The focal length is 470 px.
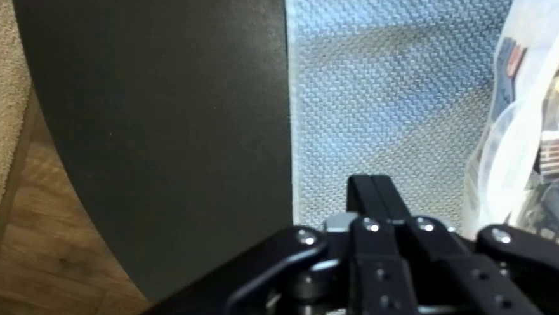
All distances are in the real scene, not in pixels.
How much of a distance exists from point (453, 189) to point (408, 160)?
0.048 meters

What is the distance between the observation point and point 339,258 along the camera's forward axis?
0.122m

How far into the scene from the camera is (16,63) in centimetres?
108.7

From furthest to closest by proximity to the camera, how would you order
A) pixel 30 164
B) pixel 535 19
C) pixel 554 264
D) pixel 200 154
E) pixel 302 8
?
pixel 30 164, pixel 200 154, pixel 302 8, pixel 535 19, pixel 554 264

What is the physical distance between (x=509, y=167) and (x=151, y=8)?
22.0 cm

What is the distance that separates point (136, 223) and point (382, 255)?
0.299 m

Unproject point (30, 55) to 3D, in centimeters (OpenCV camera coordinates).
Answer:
(-15.7, -6.4, 29.9)

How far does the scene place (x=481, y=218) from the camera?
191 mm

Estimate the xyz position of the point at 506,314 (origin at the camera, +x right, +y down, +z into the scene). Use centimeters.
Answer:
(4.2, 2.9, 8.4)

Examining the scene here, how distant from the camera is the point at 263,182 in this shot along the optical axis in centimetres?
35.4

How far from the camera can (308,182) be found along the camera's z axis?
35.3 centimetres

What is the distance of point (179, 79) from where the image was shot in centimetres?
30.9

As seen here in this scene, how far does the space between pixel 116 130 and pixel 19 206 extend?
116.2cm

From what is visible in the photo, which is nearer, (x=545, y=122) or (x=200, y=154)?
(x=545, y=122)

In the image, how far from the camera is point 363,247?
113mm

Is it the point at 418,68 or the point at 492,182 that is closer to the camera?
the point at 492,182

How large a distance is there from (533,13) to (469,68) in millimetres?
146

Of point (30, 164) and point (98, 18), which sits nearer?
point (98, 18)

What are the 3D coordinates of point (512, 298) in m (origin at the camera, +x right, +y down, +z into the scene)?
(0.045, 0.028, 0.089)

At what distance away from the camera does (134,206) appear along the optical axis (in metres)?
0.363

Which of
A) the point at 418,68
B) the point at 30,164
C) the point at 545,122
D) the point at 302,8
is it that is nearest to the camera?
the point at 545,122

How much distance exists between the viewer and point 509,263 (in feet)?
0.384

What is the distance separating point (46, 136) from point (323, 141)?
41.80 inches
